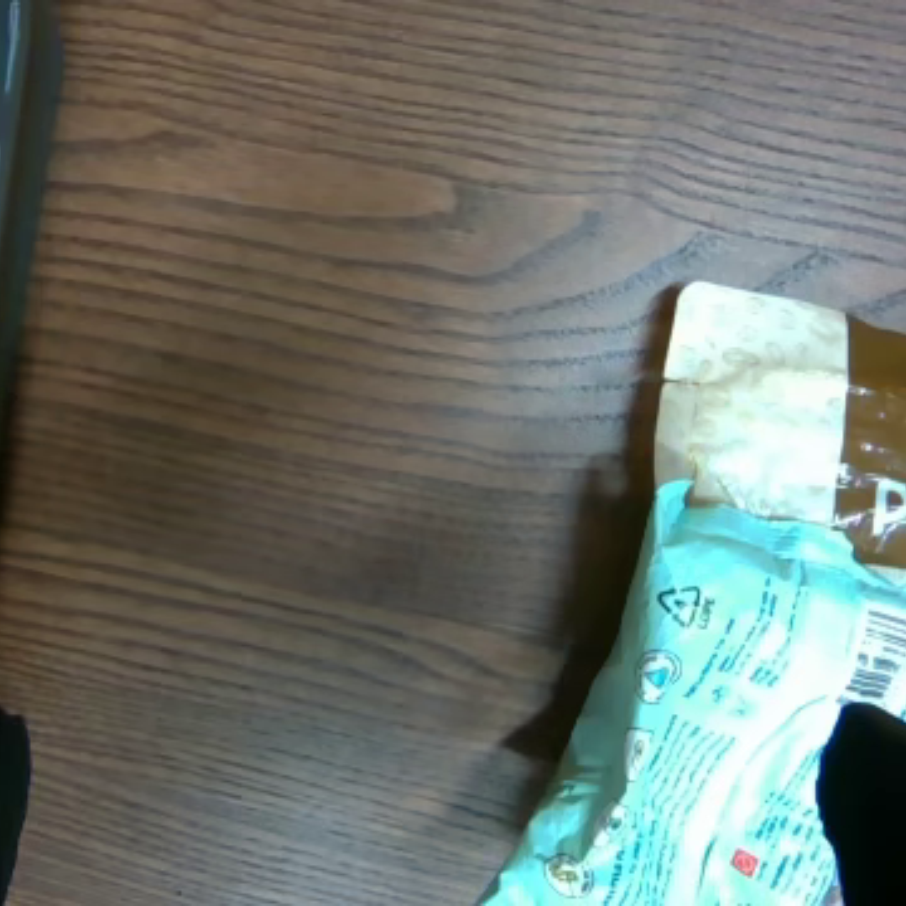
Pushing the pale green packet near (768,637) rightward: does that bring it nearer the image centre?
no
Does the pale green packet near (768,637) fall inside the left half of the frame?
no
